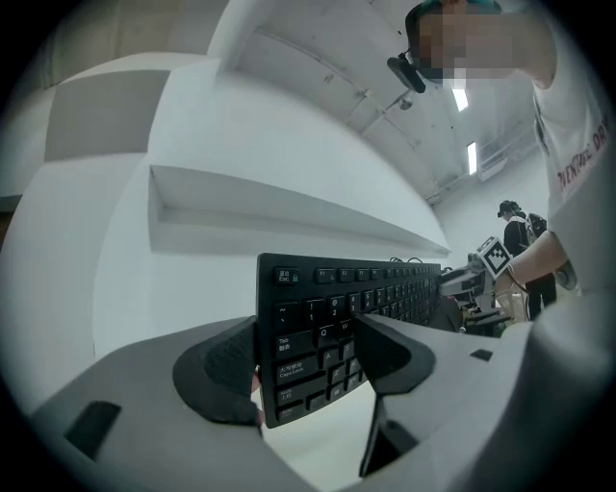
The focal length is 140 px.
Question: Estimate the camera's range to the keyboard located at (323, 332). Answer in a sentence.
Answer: The camera sees the keyboard located at (323, 332) at a depth of 9.8 centimetres.

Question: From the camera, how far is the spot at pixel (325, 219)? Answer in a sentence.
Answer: The scene depth at the spot at pixel (325, 219) is 60.0 centimetres.

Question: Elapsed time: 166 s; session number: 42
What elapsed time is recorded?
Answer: The recorded elapsed time is 166 s.

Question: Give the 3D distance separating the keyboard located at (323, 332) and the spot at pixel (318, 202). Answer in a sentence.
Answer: A straight line from the keyboard located at (323, 332) to the spot at pixel (318, 202) would be 43.8 centimetres long.

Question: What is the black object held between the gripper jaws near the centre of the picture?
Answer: The object is a computer keyboard.

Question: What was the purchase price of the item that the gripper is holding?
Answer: The photo cannot show that.

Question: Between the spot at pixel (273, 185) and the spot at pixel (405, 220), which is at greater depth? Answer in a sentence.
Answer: Of the spot at pixel (273, 185) and the spot at pixel (405, 220), the more distant from the viewpoint is the spot at pixel (405, 220).

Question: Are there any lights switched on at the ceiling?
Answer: Yes, lights are switched on at the ceiling.

